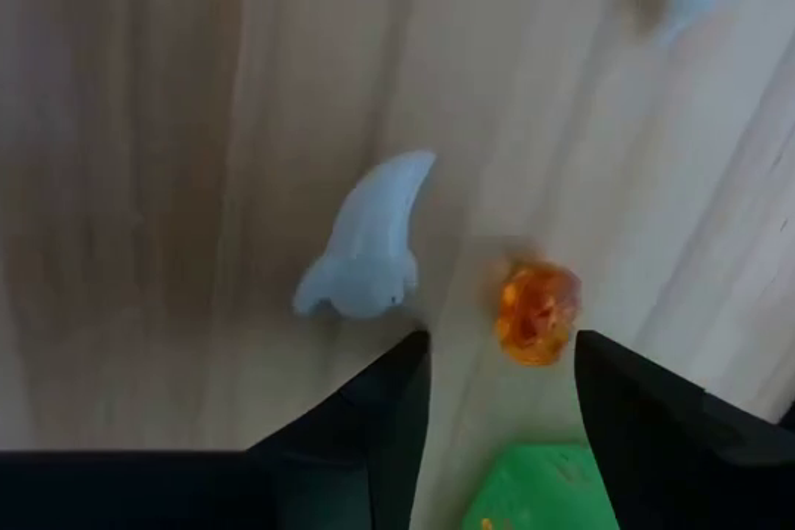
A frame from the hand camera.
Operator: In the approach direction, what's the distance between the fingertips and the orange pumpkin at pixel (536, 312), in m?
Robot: Approximately 0.006 m.
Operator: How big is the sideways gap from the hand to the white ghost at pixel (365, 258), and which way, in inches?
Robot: It comes to 1.1 in left.
